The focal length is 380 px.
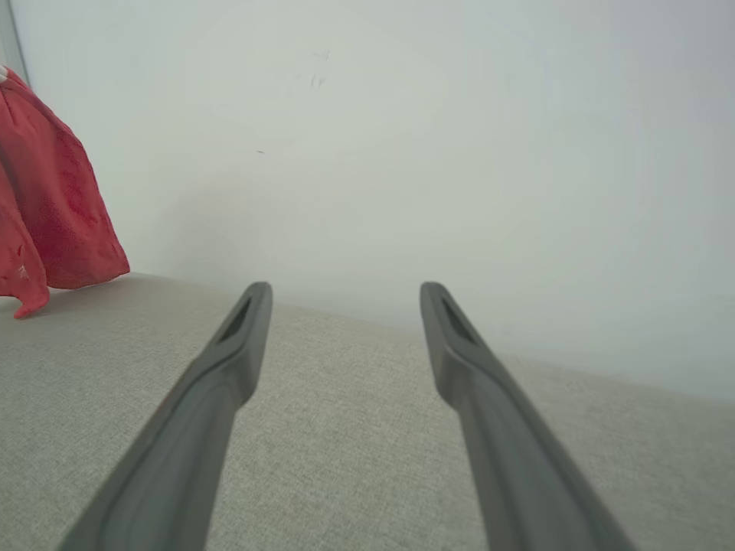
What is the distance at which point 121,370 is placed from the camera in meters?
0.30

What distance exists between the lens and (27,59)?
0.71 meters

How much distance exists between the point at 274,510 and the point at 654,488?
0.21 m

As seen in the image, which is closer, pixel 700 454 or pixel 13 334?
pixel 700 454

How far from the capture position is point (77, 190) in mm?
412

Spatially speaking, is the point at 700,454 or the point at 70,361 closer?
the point at 700,454

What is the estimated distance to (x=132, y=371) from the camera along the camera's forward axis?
0.973 ft

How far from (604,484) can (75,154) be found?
57.3 centimetres

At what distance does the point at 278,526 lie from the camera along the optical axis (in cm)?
18.2

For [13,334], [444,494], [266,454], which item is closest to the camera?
[444,494]

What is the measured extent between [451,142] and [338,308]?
0.30 m

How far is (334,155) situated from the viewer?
1.681 ft

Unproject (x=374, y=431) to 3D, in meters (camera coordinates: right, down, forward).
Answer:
(0.004, 0.101, 0.243)

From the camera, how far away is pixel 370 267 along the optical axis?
0.55 metres

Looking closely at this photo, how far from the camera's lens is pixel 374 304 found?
0.57 m

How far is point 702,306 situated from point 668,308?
0.03 meters

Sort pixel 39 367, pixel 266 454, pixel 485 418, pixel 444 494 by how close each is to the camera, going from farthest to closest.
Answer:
pixel 39 367, pixel 266 454, pixel 444 494, pixel 485 418

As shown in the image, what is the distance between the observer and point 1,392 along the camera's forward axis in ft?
0.88

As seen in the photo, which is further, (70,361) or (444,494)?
(70,361)

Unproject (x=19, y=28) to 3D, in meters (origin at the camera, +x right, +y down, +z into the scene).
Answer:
(-0.724, -0.516, 0.684)

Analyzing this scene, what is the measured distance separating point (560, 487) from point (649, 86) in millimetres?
439

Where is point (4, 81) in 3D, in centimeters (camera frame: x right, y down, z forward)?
(-36.2, -19.4, 32.9)

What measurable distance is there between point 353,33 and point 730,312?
52.1 centimetres
